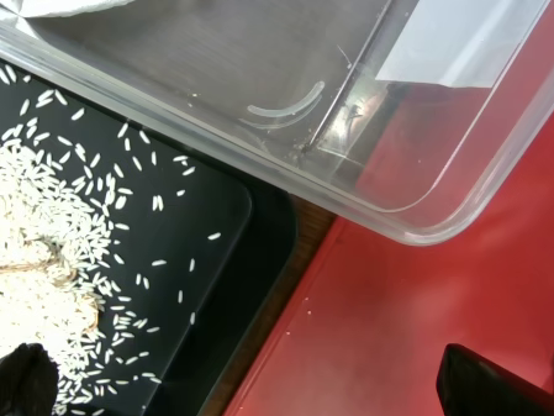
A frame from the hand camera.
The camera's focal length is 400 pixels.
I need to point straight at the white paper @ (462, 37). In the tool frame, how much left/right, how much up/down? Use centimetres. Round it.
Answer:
right: 7 centimetres and up: 7 centimetres
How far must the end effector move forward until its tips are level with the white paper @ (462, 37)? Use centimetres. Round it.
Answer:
8 centimetres
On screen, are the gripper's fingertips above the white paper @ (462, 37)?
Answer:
no
